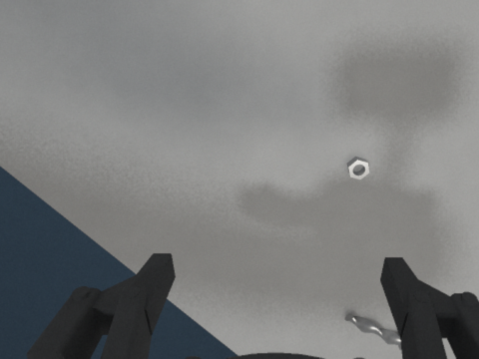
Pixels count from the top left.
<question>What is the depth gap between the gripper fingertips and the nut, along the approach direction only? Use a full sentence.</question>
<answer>The fingertips would draw level with the nut after a forward move of 0.106 metres.</answer>
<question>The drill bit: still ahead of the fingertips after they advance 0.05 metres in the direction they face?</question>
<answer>yep</answer>
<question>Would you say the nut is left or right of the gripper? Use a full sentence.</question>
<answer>For alignment with the nut, the direction of travel is right.</answer>
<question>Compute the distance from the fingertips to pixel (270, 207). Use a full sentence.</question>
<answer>Measured from the fingertips, pixel (270, 207) is 0.116 metres away.</answer>
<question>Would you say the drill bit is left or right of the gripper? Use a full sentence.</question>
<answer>Compared with the jaws, the drill bit is off to the right.</answer>
